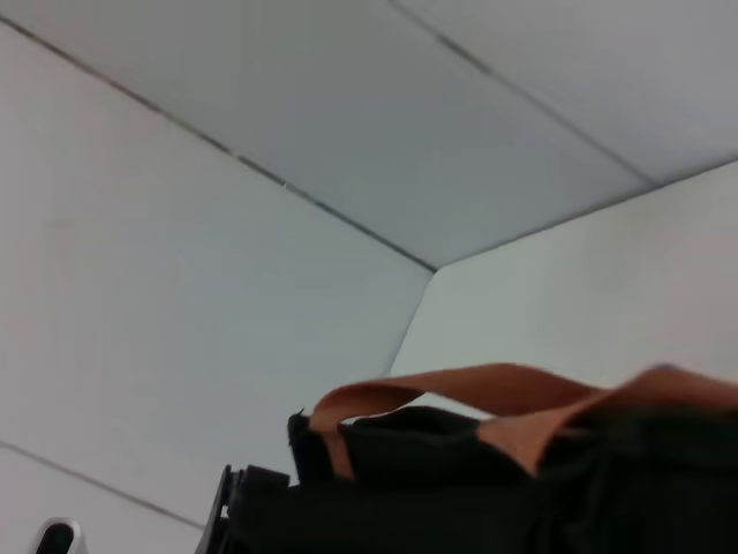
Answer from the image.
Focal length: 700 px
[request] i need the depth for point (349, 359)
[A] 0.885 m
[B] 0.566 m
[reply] A
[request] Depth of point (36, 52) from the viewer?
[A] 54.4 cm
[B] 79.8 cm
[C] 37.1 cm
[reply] B
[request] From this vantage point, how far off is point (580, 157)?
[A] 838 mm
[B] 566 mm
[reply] B
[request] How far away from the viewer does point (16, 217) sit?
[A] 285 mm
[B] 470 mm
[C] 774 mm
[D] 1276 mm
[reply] C
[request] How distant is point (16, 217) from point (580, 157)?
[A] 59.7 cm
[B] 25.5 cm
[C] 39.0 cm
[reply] A
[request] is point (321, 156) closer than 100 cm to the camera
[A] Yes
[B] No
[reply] A
